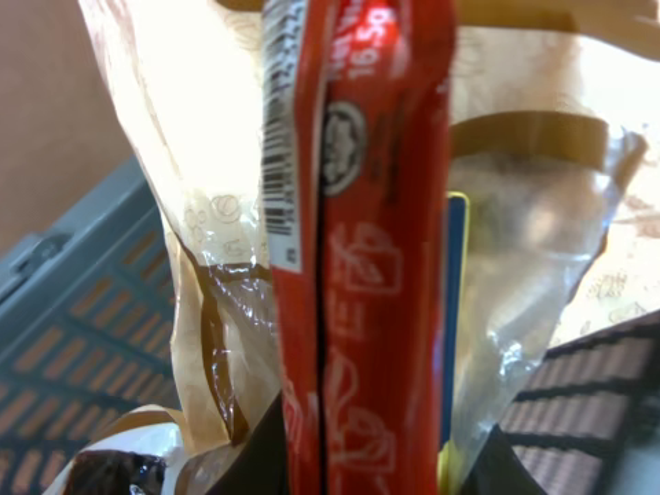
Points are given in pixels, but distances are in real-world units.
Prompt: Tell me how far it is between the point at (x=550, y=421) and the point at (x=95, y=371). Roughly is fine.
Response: The distance is about 11 inches.

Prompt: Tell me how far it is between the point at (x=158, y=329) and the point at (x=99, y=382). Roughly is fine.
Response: The distance is about 2 inches.

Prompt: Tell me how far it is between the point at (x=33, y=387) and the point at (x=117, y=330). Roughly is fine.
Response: The distance is about 2 inches.

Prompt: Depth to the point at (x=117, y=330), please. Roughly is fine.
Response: Its depth is about 11 inches.

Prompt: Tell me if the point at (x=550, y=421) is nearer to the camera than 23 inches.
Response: Yes.

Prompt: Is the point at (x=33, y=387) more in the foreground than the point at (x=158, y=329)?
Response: Yes.

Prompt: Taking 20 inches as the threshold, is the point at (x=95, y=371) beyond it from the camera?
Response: No.

